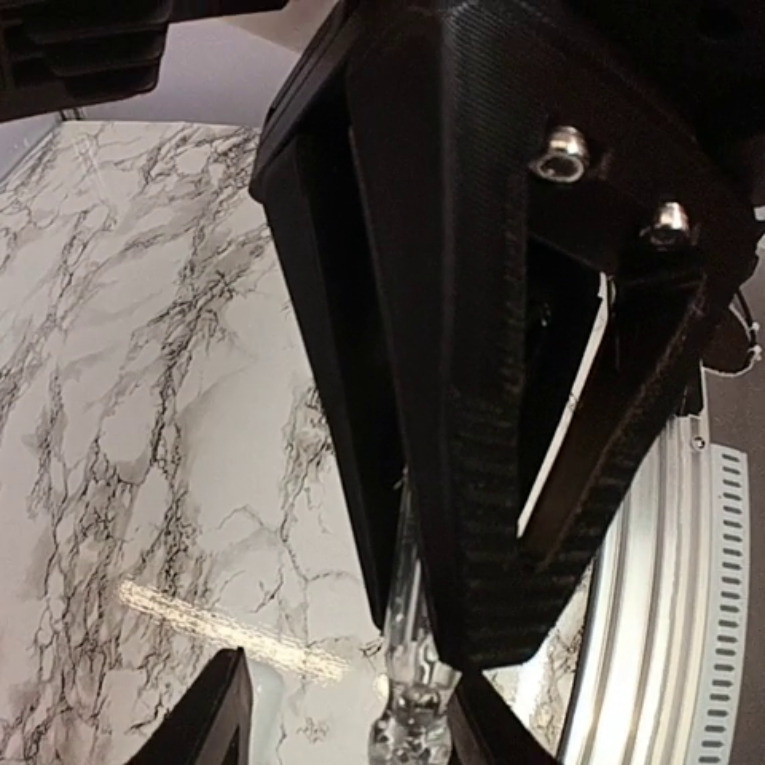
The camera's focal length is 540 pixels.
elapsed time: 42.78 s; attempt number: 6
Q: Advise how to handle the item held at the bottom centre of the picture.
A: grip it gently but securely
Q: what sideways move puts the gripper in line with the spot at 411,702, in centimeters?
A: Maybe 1.0 cm right.
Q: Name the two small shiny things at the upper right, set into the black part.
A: metal screws
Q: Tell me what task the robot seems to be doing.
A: passing a clear object between grippers
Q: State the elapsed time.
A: 42.78 s
